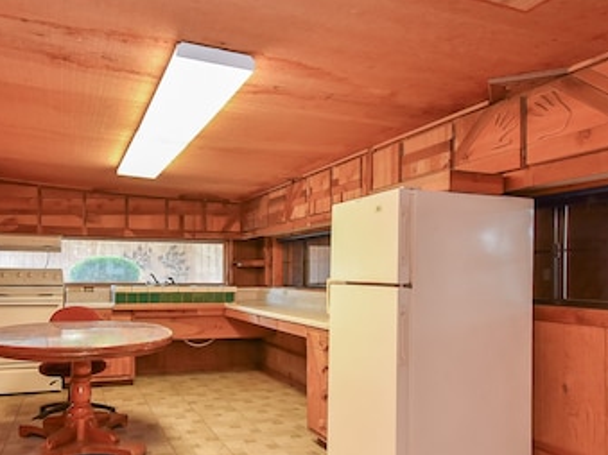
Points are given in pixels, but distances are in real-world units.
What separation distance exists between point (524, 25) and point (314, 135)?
5.32 feet

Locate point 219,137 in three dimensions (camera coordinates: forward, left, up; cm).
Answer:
(345, 61, 63)

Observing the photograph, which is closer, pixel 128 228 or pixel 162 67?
pixel 162 67

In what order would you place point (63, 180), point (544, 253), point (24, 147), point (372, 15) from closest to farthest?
point (372, 15), point (544, 253), point (24, 147), point (63, 180)

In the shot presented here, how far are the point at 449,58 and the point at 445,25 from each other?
0.31 m

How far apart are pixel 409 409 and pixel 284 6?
1.78 meters

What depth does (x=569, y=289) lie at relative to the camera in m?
2.82

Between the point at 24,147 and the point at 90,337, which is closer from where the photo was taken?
the point at 90,337

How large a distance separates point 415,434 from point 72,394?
7.43 ft

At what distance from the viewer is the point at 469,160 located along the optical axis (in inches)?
114

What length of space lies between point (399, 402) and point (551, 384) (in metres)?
0.95

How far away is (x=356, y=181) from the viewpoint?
3.91 metres

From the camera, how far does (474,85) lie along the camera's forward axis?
261 cm

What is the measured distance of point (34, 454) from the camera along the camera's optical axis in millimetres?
2976

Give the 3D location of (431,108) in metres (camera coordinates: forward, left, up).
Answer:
(2.96, -0.71, 0.67)

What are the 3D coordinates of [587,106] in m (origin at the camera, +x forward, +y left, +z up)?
(2.32, -1.20, 0.51)

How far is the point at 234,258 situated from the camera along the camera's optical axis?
630 centimetres

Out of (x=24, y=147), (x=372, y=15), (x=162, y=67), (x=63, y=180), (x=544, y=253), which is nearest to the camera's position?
(x=372, y=15)

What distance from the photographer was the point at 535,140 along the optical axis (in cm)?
253

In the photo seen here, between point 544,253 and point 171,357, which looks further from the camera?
point 171,357

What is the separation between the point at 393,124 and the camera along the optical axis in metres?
3.25

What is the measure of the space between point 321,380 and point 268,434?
0.64m

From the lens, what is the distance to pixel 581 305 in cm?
269
